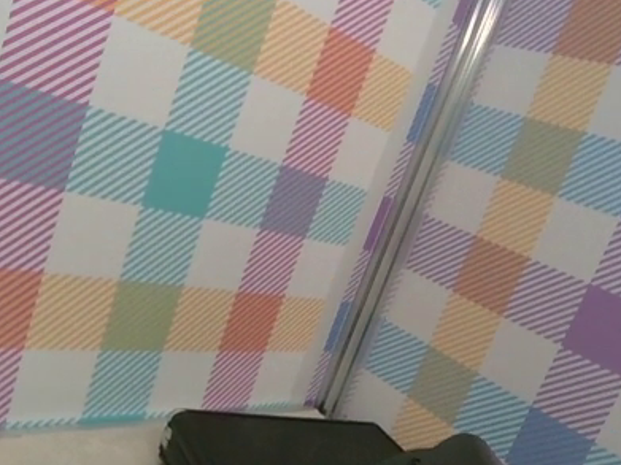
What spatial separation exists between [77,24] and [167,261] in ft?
0.900

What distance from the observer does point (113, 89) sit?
0.624m

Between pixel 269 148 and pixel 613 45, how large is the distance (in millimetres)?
457

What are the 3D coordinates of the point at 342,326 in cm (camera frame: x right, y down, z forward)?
(5.1, 15.1, 99.7)

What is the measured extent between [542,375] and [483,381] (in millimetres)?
85

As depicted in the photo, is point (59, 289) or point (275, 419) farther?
point (275, 419)

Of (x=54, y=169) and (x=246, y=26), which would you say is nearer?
(x=54, y=169)

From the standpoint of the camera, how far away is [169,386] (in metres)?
0.794

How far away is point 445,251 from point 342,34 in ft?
1.140

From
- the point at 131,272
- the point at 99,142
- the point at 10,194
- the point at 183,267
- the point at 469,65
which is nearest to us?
the point at 10,194

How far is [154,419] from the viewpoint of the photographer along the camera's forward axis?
0.787m

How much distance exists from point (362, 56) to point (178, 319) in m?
0.415

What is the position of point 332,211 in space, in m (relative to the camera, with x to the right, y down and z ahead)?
(0.031, -0.028, 0.895)

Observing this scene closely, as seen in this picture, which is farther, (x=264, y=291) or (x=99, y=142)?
(x=264, y=291)

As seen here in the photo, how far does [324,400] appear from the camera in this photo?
1.010 m

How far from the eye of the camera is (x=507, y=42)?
0.916m

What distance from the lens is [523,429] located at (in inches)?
32.05

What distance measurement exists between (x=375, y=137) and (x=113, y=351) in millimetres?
462

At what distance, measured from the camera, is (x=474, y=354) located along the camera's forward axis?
88.0cm

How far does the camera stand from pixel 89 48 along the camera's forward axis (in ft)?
1.955

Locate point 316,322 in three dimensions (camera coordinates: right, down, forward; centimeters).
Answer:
(1.0, 14.1, 95.8)

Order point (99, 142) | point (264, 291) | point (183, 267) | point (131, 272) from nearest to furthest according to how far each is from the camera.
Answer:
point (99, 142) → point (131, 272) → point (183, 267) → point (264, 291)

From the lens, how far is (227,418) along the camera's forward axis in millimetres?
681
